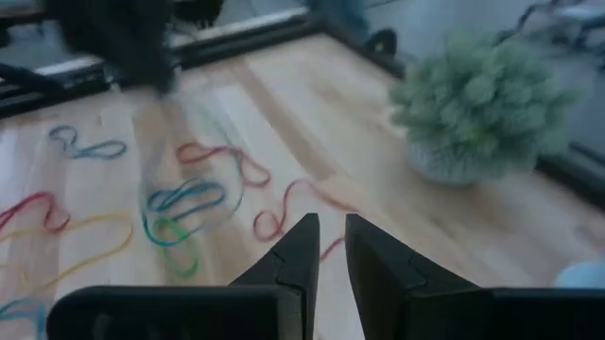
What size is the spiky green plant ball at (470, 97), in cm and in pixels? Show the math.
Actual size ~ 13.1 cm
Edge pixels: (429, 58), (536, 160)
Size in the image = sqrt((536 - 429)**2 + (160 - 58)**2) = 148 px
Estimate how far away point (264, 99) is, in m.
0.48
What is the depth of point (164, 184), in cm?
35.9
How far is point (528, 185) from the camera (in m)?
0.33
